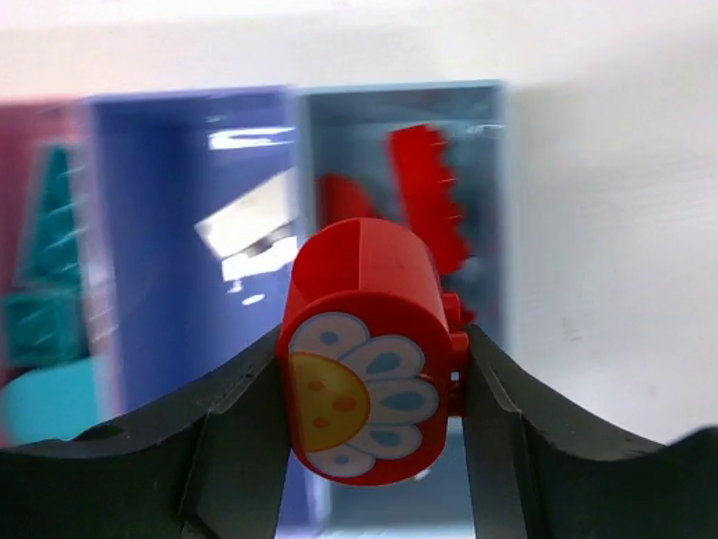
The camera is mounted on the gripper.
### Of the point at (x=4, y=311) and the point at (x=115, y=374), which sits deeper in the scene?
point at (x=4, y=311)

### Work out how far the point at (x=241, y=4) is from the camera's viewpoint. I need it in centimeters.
25.8

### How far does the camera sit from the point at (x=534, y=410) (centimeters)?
8.4

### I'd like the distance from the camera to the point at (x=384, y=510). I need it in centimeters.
21.4

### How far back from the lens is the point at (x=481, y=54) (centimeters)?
25.3

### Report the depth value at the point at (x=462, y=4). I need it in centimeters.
25.1

